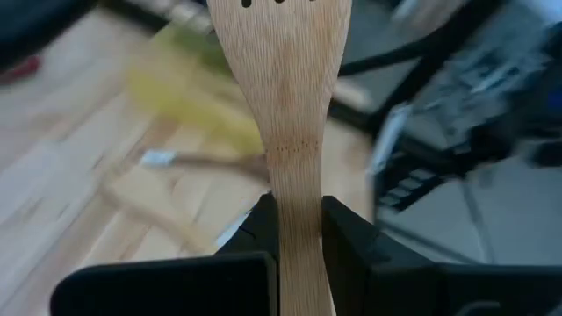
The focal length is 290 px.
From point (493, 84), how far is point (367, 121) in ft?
8.887

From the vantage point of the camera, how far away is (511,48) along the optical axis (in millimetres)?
2504

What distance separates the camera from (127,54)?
521mm

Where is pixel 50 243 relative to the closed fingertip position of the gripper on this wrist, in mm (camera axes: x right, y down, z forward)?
(-256, 69, 189)

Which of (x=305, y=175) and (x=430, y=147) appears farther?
(x=430, y=147)

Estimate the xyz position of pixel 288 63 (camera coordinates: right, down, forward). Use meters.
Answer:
(0.002, -0.034, 0.099)

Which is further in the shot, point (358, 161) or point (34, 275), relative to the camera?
point (358, 161)

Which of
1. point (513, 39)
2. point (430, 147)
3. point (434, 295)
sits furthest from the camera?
point (513, 39)

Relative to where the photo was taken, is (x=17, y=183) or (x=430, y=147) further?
(x=430, y=147)

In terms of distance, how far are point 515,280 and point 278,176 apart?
0.073 m

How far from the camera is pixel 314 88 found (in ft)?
0.327

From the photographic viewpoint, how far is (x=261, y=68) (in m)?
0.099

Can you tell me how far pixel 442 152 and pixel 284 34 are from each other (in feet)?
2.404

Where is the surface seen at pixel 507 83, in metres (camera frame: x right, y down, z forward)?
(2.070, -0.708, 2.588)

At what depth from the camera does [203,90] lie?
1.544 feet

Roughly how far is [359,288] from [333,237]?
0.064 ft

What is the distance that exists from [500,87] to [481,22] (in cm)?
280.0

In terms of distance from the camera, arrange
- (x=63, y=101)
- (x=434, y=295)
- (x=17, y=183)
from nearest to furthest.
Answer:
1. (x=434, y=295)
2. (x=17, y=183)
3. (x=63, y=101)

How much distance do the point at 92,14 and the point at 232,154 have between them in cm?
40.8

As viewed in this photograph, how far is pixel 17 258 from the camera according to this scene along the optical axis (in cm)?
28.0

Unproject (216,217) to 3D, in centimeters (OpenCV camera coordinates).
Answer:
(-9.1, 7.7, 39.1)

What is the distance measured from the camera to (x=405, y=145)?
0.671 metres

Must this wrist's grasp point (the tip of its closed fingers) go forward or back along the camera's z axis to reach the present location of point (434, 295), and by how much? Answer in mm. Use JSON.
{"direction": "back", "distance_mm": 69}

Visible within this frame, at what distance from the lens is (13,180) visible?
32.1cm

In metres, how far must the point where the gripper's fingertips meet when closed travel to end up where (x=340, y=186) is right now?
0.425

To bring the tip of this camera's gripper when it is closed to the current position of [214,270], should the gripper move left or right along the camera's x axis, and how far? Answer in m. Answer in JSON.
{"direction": "left", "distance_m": 0.019}

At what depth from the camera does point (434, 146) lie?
0.719 metres
